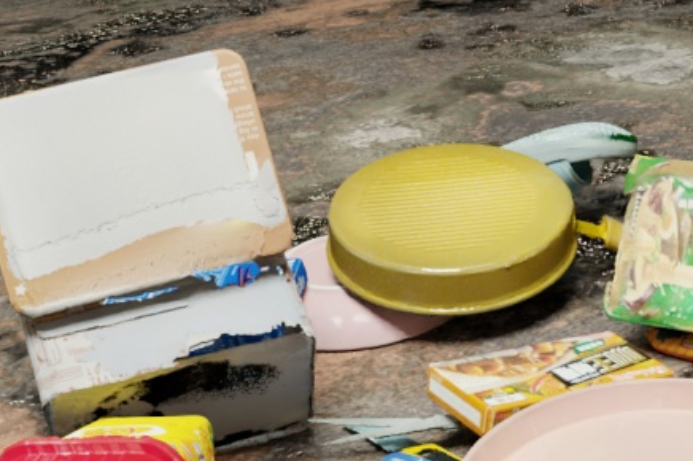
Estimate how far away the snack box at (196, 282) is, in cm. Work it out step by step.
Endpoints: (100, 308), (303, 261)
True span ≈ 15.9 cm
Span in pixels = sqrt((303 - 100)^2 + (308 - 261)^2) = 208 px
Focal length ≈ 1460 px
Distance from the camera = focal length * true span / span in pixels = 1460 * 15.9 / 208 = 111.6 cm
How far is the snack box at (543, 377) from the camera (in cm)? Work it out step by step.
Endpoints: (434, 403), (658, 360)
True span ≈ 15.2 cm
Span in pixels = sqrt((658 - 434)^2 + (403 - 360)^2) = 228 px
Distance from the camera = focal length * true span / span in pixels = 1460 * 15.2 / 228 = 97.3 cm
